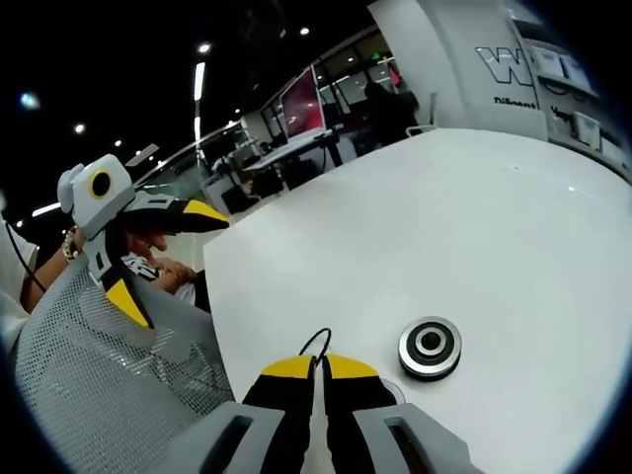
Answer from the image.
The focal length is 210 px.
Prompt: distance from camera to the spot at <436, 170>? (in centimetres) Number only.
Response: 36

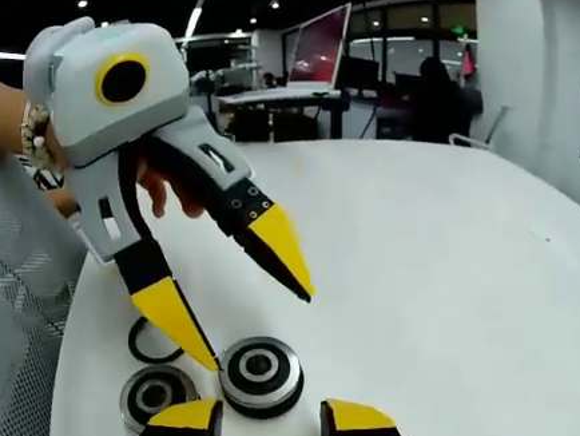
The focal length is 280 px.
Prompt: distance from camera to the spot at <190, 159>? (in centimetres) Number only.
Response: 14

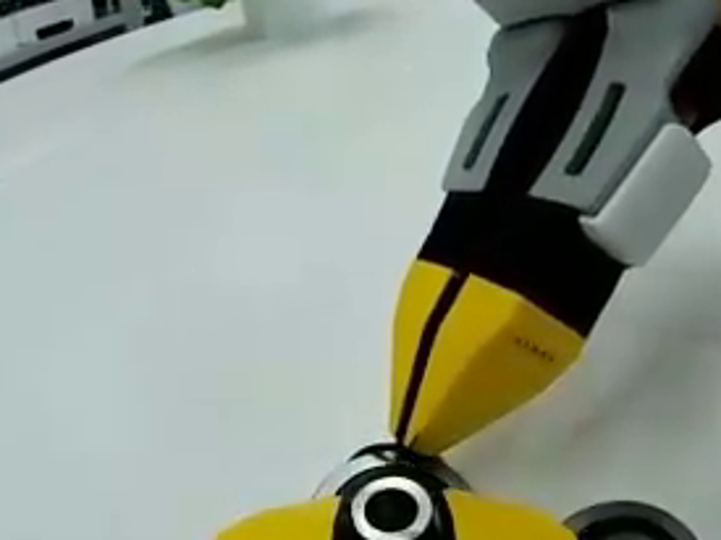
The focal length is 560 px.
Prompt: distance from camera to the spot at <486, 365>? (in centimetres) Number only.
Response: 13

